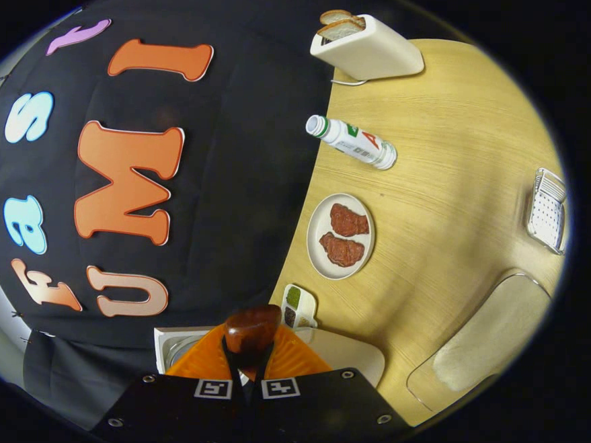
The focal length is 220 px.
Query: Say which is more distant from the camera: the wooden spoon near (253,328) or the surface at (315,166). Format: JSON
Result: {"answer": "surface at (315,166)"}
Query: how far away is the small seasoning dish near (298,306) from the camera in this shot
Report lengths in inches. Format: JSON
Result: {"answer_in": 22.8}
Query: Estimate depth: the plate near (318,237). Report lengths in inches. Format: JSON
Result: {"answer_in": 21.2}
